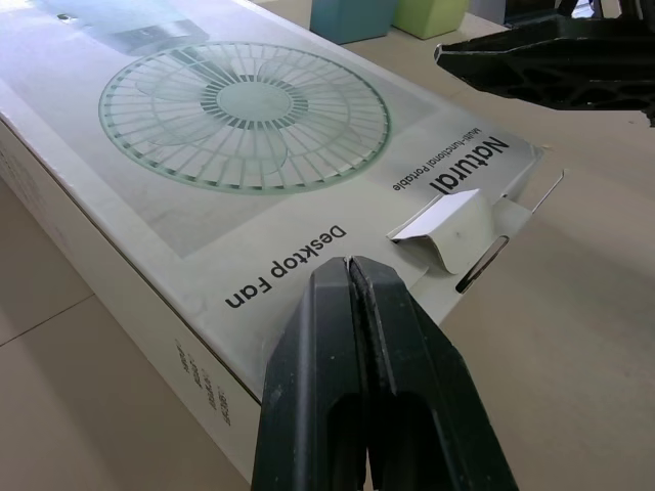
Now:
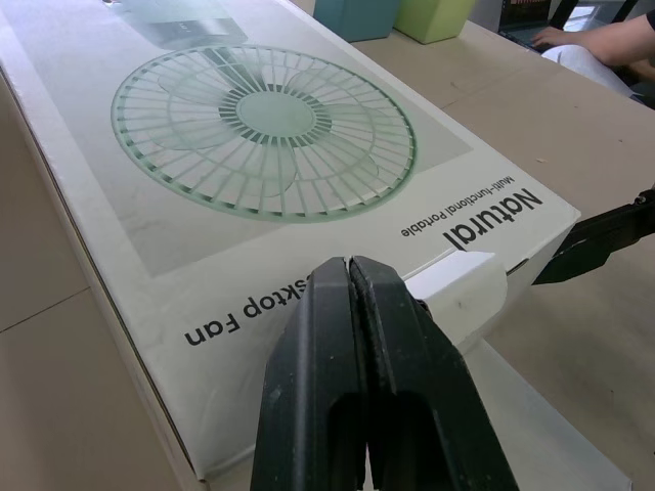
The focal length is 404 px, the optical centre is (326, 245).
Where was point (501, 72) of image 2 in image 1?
hidden
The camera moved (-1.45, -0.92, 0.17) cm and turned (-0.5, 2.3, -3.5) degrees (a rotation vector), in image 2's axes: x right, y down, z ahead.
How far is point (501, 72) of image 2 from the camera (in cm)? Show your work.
In image 1: hidden, so can't triangulate
Estimated depth ~ 47.2 cm
